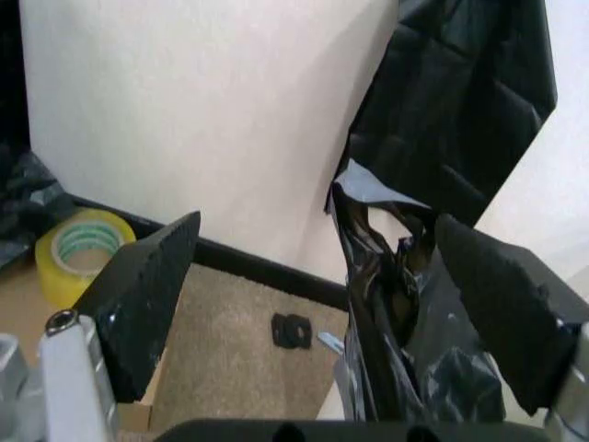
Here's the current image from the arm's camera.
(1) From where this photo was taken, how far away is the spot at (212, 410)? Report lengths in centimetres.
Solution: 45.7 centimetres
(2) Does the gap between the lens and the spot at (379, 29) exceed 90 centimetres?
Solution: no
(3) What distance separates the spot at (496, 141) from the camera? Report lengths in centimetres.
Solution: 46.5 centimetres
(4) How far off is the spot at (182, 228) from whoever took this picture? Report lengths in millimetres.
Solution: 110 millimetres
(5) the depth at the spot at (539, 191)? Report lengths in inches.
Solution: 23.2 inches
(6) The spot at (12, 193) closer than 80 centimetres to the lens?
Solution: yes
